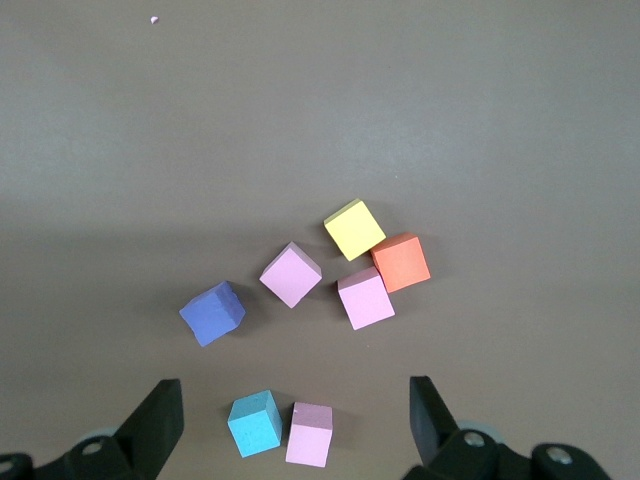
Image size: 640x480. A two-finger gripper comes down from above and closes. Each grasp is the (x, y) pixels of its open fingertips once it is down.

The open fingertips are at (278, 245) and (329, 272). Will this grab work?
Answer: Yes

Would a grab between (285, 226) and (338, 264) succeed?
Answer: No

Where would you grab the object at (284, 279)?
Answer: [[271, 253], [313, 291]]

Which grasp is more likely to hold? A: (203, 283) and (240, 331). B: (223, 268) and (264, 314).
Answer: A

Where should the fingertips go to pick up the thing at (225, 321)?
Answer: [[202, 284], [232, 335]]

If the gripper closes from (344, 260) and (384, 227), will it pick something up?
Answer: Yes

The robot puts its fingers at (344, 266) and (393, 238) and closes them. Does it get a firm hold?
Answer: No

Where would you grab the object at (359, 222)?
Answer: [[329, 244], [377, 212]]

